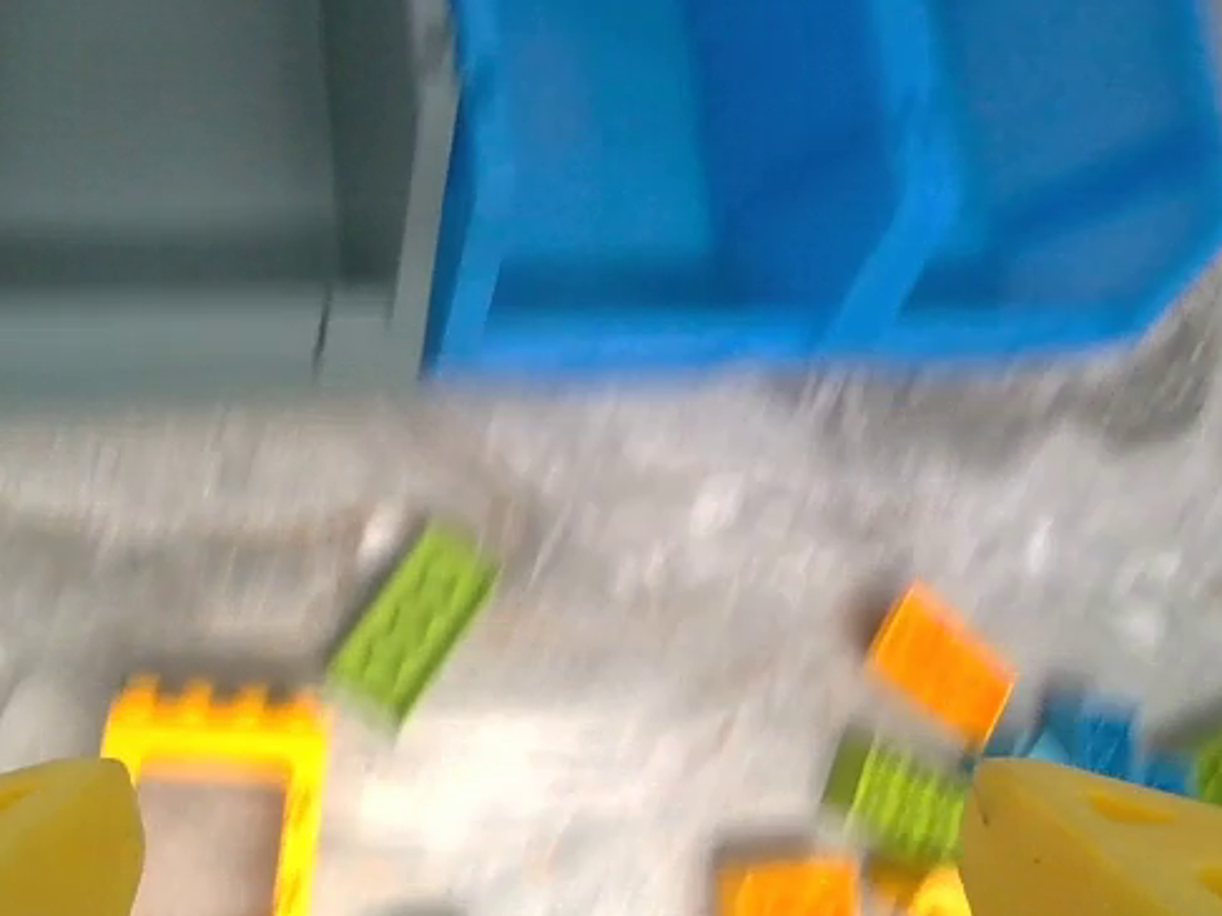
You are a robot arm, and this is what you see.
To have a horizontal scan of the image reach the lime green brick at pixel (407, 631) before the orange brick at pixel (927, 653), should it begin at the left or right edge?
=> left
Approaching the lime green brick at pixel (407, 631) to sweep it over to the orange brick at pixel (927, 653): come at it from the right or left, in camera terms?
=> left
With x growing to the right, is centre_x minus the blue bin at pixel (814, 96)'s x greater than zero?
=> no
If I flick the blue bin at pixel (814, 96) sideways toward whichever left-or-right border of the image is farthest, does it go left or right?
=> left
